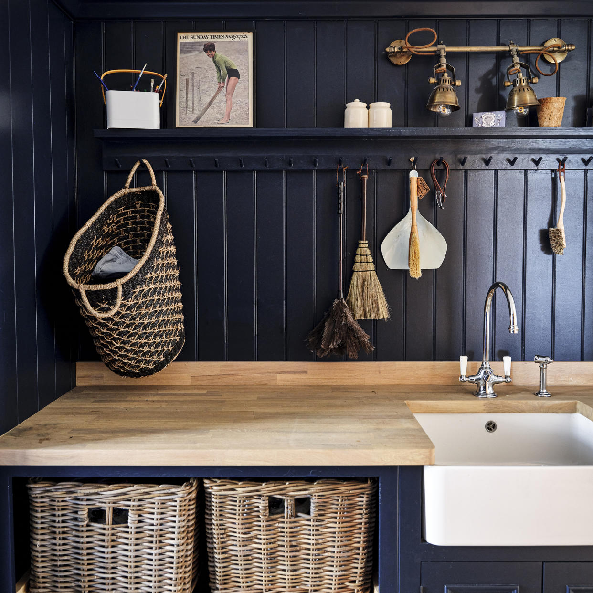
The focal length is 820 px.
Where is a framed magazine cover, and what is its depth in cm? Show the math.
Location: (214, 79)
Opposite edges: (213, 127), (216, 32)
Apparent span = √((216 − 213)² + (127 − 32)²) = 95 px
Real span ≈ 30.8 cm
Distance from the camera = focal length × real span / apparent span = 820 × 30.8 / 95 = 265.9 cm
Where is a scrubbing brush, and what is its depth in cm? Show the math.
Location: (560, 225)
Opposite edges: (557, 254), (563, 165)
Apparent span = √((563 − 557)² + (254 − 165)²) = 89 px
Real span ≈ 28.9 cm
Distance from the camera = focal length × real span / apparent span = 820 × 28.9 / 89 = 266.3 cm
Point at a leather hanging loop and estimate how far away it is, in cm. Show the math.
Location: (436, 183)
Opposite edges: (440, 157), (441, 208)
Apparent span = √((441 − 440)² + (208 − 157)²) = 51 px
Real span ≈ 16.6 cm
Distance from the camera = focal length × real span / apparent span = 820 × 16.6 / 51 = 266.9 cm
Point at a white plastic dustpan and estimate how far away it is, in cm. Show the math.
Location: (402, 243)
Opposite edges: (380, 245), (446, 242)
Apparent span = √((446 − 380)² + (245 − 242)²) = 66 px
Real span ≈ 21.4 cm
Distance from the camera = focal length × real span / apparent span = 820 × 21.4 / 66 = 265.9 cm
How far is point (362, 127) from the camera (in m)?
2.598
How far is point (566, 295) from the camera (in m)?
2.707
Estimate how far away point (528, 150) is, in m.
2.660
